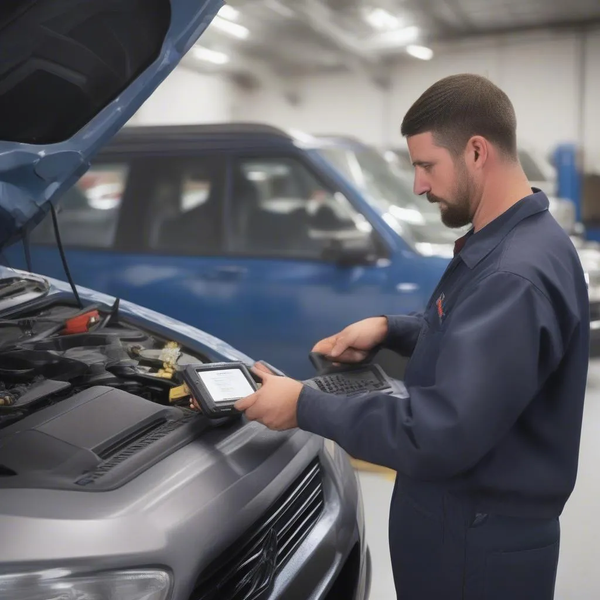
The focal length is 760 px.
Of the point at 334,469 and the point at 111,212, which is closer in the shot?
the point at 334,469

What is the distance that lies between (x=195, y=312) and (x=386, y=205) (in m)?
1.10

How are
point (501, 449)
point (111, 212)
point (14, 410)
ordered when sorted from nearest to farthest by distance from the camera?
point (501, 449), point (14, 410), point (111, 212)

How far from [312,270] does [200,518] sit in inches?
96.5

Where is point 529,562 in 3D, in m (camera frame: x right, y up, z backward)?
(0.40, -0.46, -1.33)

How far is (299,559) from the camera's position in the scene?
1.49m

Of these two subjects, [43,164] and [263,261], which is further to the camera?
[263,261]

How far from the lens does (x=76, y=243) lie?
4152 millimetres

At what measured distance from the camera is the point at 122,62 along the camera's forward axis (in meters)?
1.82

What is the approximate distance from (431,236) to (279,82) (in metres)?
13.7

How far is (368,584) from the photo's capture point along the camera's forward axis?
177 cm

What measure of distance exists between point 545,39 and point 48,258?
40.2ft

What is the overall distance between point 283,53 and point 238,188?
12562 mm

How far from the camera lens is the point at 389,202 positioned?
12.3ft

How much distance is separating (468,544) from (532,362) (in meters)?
0.36

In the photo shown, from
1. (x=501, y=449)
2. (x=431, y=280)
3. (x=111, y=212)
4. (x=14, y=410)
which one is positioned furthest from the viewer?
(x=111, y=212)

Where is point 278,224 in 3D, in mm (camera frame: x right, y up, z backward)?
(-111, 384, -3838)

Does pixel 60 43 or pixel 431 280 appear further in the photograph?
pixel 431 280

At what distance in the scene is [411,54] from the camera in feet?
49.1

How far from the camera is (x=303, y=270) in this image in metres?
3.67

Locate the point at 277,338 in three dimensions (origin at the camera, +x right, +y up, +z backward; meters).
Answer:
(-0.11, -0.19, -3.70)

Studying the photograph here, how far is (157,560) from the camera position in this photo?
1167mm

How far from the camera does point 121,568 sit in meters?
1.15
